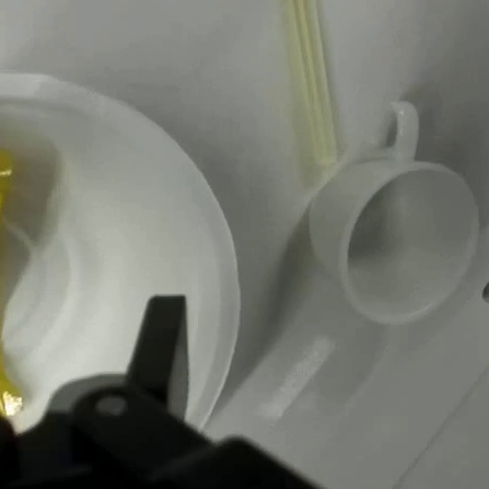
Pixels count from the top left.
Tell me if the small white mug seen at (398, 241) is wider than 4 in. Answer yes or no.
no
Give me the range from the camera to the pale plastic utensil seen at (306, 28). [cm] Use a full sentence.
The z-distance from the camera to the pale plastic utensil seen at (306, 28) is 30.0 cm.
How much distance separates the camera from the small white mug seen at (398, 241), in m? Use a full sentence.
From where the picture was taken, the small white mug seen at (398, 241) is about 0.322 m away.
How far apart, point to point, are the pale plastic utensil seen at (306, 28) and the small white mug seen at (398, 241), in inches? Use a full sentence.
The distance separating the pale plastic utensil seen at (306, 28) and the small white mug seen at (398, 241) is roughly 3.6 in.
